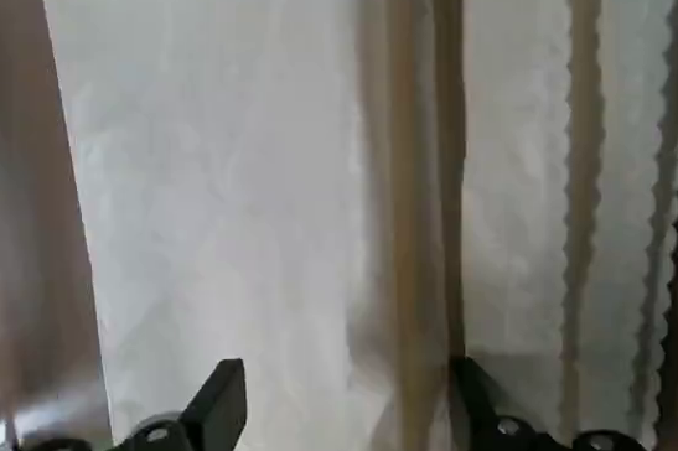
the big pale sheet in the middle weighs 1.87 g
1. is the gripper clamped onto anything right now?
doesn't look like it, the fingers are apart
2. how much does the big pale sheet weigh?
1.87 g
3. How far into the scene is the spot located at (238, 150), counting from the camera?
I'd estimate 21.5 centimeters.
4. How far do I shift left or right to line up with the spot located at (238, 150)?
Maybe 5.3 centimeters left.
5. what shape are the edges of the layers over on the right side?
zigzag, like little teeth
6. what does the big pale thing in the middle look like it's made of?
it looks like some thin, slightly wrinkled sheet material, maybe paper.
